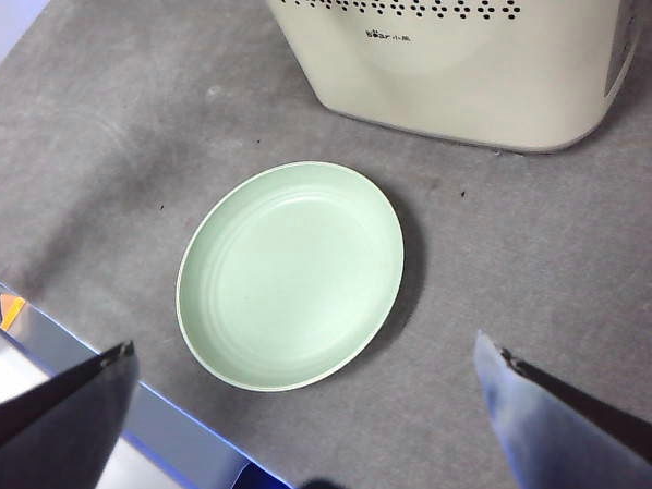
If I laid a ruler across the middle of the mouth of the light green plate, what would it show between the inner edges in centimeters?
18 centimetres

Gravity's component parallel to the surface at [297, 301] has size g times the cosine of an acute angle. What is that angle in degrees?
88 degrees

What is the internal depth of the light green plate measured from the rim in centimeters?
2 centimetres

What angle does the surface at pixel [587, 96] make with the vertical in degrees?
1 degree

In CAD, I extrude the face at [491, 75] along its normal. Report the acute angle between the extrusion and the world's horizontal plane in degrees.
0 degrees

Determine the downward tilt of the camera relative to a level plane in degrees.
58 degrees

